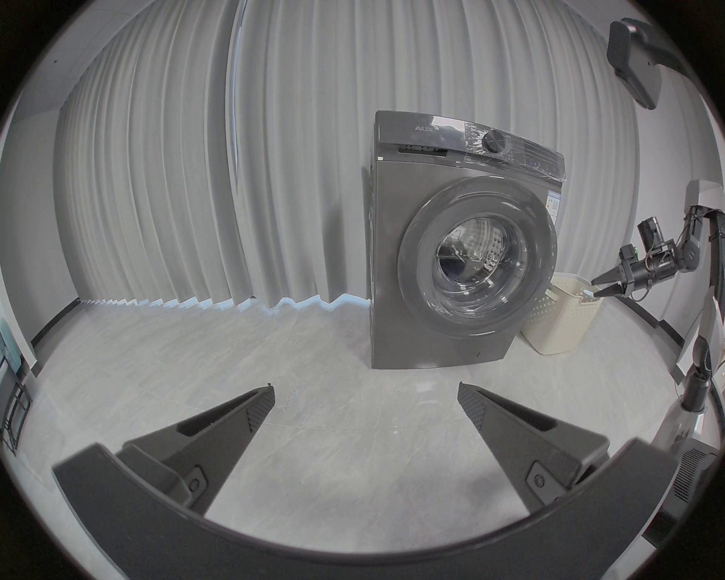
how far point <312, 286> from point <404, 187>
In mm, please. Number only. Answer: 885
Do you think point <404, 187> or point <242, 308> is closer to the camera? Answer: point <404, 187>
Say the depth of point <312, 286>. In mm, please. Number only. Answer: 1184
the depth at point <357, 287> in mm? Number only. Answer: 1161
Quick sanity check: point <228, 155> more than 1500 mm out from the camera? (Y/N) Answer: N
